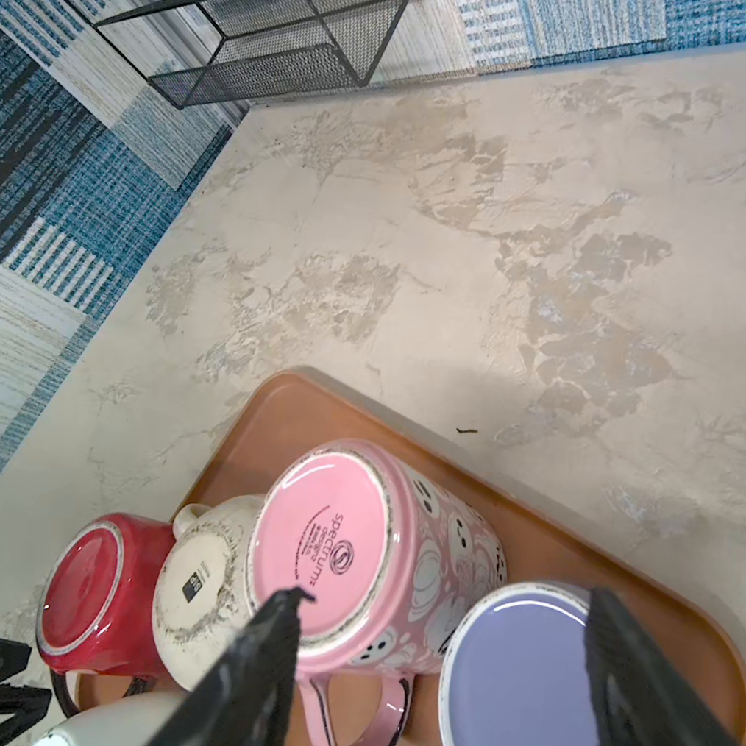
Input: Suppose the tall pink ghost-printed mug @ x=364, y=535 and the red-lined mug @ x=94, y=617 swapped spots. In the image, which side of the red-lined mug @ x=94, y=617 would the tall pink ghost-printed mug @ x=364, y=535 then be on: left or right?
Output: left
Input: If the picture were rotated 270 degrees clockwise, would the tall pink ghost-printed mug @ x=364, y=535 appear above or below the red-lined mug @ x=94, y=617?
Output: above
